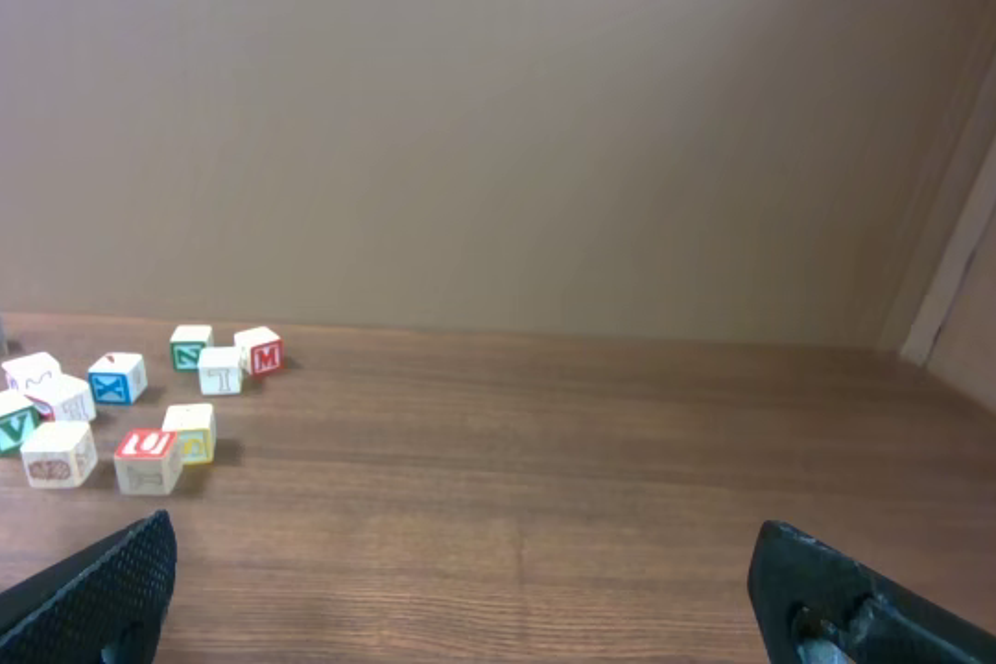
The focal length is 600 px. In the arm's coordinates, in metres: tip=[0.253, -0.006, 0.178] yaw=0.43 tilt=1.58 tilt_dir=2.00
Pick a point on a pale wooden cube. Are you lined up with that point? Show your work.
Pale wooden cube: at (59, 458)
Going straight down, the gripper lands: below the picture
Error right in the picture ~ -0.240 m
Error up in the picture ~ 0.231 m
Picture right, in the arm's axes = (cos(yaw), sin(yaw)) = (cos(0.43), sin(0.43)) = (0.909, 0.417)
Picture up, in the arm's axes = (-sin(yaw), cos(yaw)) = (-0.417, 0.909)
Move = error right * picture right + error up * picture up = -0.240 * (0.909, 0.417) + 0.231 * (-0.417, 0.909) = (-0.314, 0.110) m
Goal = tip + move = (0.253, -0.006) + (-0.314, 0.110) = (-0.061, 0.104) m
Length of the move = sqrt((-0.314)**2 + 0.110**2) = 0.333 m
Lined up (within 0.02 m)? 0.333 >= 0.02, so no
